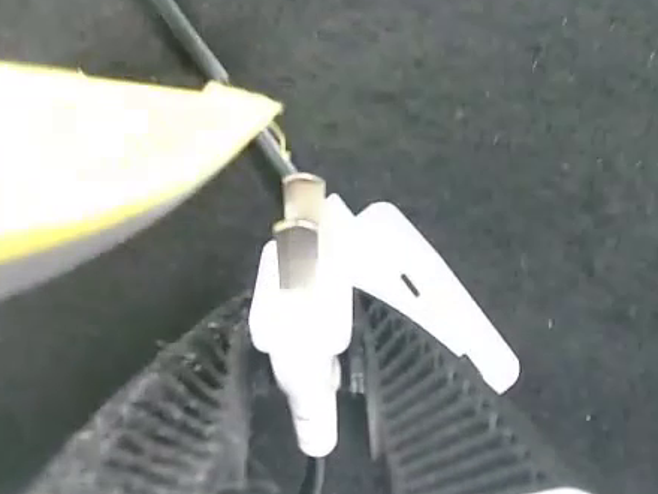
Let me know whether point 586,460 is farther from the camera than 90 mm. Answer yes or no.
Yes.
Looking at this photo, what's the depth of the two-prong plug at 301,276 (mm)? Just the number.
103
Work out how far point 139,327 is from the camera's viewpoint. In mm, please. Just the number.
160
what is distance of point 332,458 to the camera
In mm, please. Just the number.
165
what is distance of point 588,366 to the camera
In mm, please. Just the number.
169
